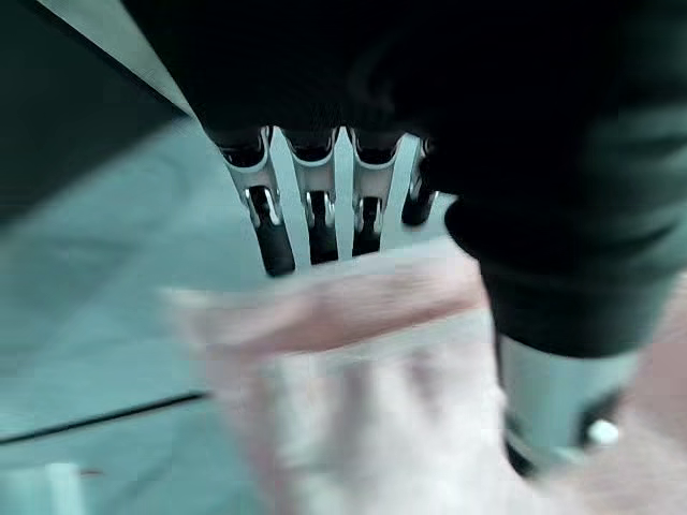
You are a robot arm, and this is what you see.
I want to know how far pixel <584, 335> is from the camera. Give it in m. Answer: Close to 0.072 m.
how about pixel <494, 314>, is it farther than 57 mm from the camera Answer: yes
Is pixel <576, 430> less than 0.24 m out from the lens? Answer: yes
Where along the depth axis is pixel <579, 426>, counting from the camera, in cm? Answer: Depth: 9.7 cm.
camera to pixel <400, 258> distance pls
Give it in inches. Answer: Maybe 8.6 in.
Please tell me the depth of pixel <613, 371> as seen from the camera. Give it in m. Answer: 0.081 m or so.
